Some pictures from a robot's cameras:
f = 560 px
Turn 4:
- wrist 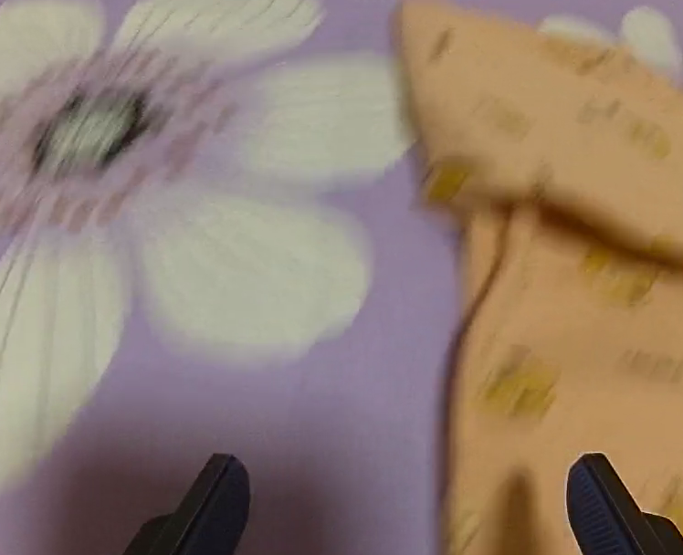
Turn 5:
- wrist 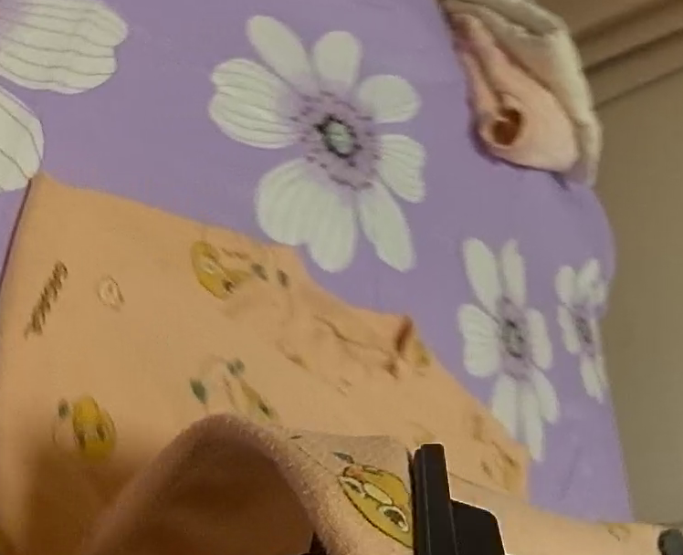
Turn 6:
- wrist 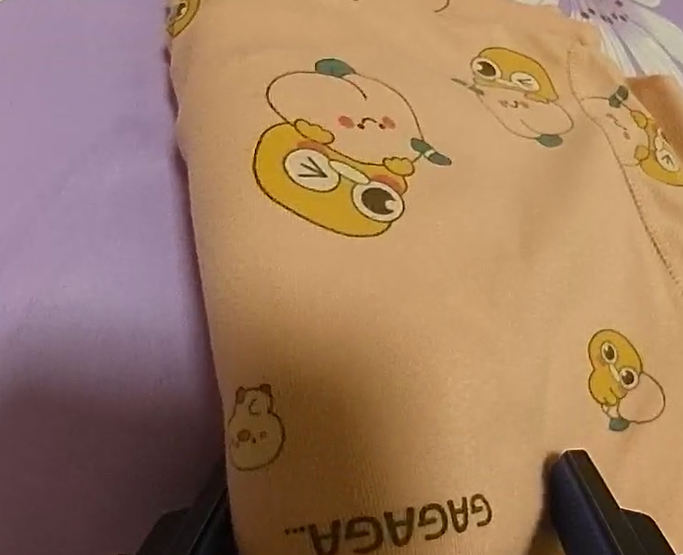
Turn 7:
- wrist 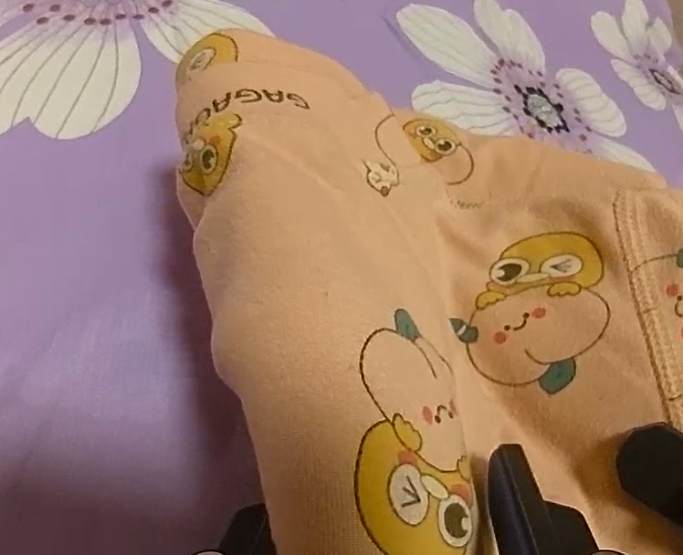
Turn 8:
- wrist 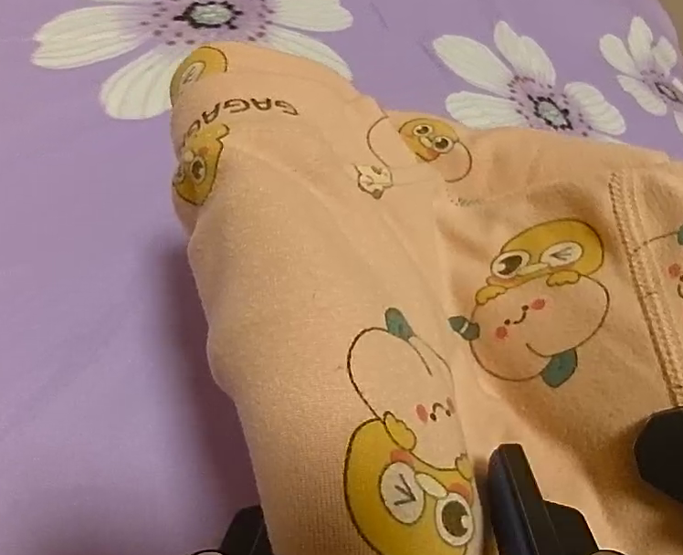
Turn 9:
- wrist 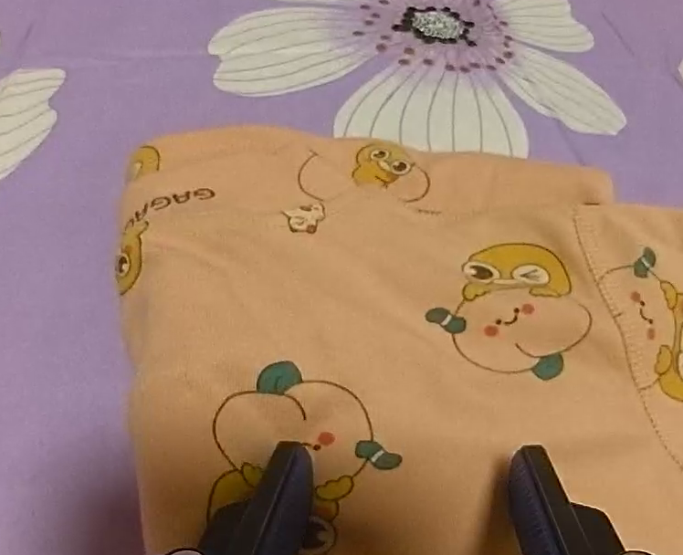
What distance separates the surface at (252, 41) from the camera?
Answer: Approximately 256 mm.
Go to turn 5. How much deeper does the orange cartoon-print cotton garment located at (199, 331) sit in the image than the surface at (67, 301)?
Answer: Approximately 52 mm.
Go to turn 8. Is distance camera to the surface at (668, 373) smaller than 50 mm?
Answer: No.
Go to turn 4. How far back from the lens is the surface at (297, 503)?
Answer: Approximately 136 mm.
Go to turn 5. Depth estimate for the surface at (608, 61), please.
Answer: Approximately 1419 mm.
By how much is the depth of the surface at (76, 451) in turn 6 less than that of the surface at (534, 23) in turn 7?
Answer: 330 mm.
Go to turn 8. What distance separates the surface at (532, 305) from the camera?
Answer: Approximately 129 mm.
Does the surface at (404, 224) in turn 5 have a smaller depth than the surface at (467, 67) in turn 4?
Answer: No.
